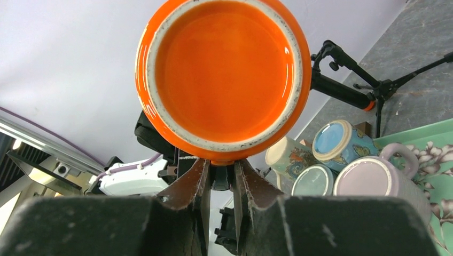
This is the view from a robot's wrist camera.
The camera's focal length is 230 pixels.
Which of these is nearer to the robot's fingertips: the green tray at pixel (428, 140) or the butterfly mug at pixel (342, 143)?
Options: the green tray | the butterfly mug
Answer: the butterfly mug
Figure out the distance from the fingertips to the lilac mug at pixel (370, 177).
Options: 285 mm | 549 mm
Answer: 285 mm
